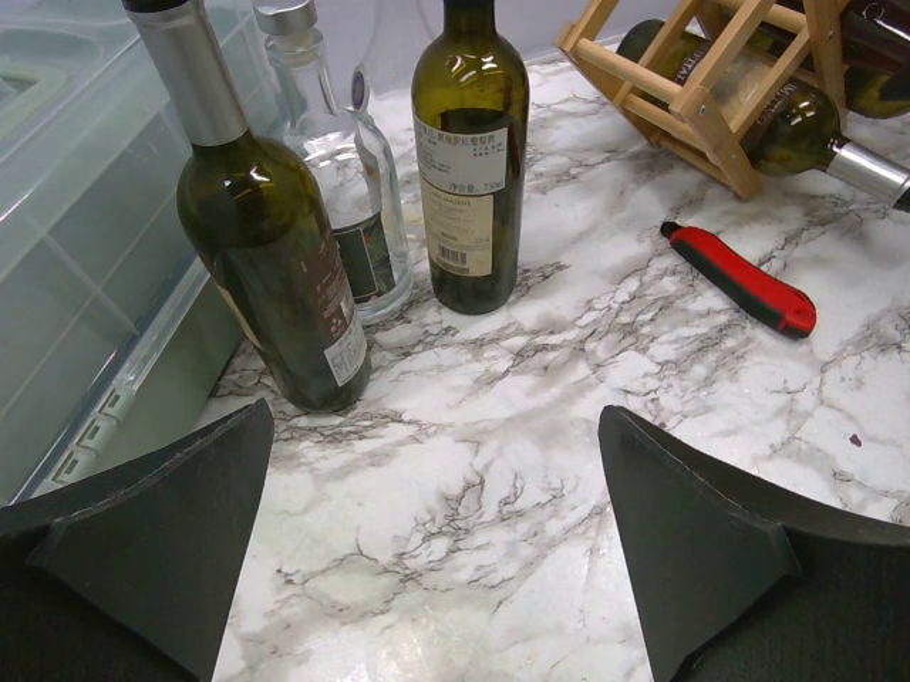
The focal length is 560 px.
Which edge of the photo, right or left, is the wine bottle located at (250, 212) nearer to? left
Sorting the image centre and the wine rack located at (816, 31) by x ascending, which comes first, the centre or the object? the centre
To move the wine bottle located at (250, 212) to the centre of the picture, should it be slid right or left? right
